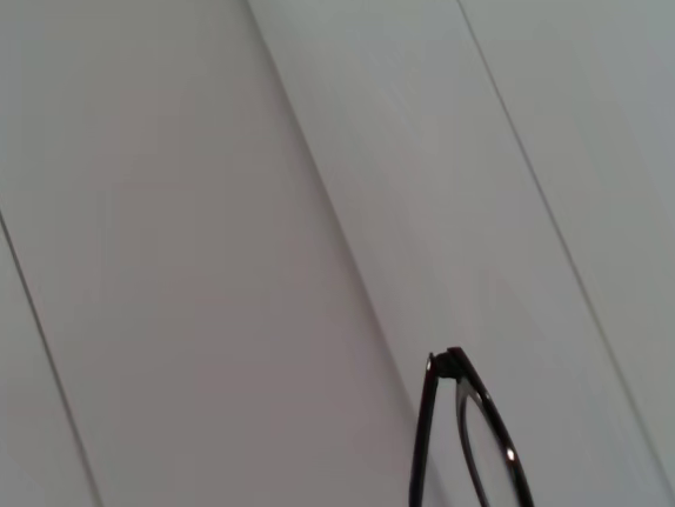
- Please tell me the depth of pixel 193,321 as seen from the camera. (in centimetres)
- It's 76.2cm away.
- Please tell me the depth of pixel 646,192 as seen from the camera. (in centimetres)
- It's 49.2cm away.
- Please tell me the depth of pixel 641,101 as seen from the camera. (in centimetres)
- It's 48.8cm away.
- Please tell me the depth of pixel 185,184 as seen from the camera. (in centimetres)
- It's 74.9cm away.
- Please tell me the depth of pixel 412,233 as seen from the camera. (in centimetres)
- It's 65.1cm away.
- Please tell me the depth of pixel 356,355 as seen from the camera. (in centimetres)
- It's 74.4cm away.
